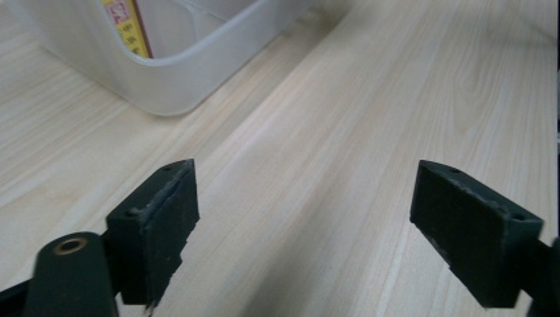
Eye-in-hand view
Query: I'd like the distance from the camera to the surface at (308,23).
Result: Roughly 25.5 centimeters.
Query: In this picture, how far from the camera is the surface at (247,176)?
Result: Roughly 16.5 centimeters.
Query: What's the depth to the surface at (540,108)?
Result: Roughly 23.2 centimeters.
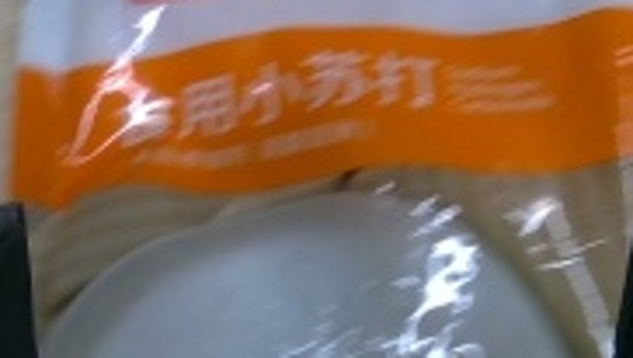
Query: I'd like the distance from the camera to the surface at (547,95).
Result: Roughly 16.1 centimeters.
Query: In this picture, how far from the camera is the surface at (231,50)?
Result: Roughly 17.1 centimeters.
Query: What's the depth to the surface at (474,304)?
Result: Roughly 13.7 centimeters.
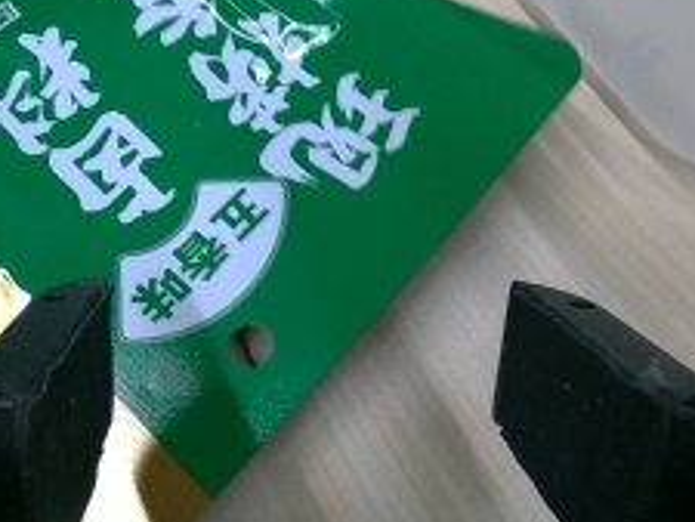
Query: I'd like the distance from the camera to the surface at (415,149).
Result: Roughly 14.1 centimeters.
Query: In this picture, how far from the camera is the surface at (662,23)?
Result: Roughly 16.2 centimeters.
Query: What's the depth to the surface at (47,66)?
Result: Roughly 13.8 centimeters.
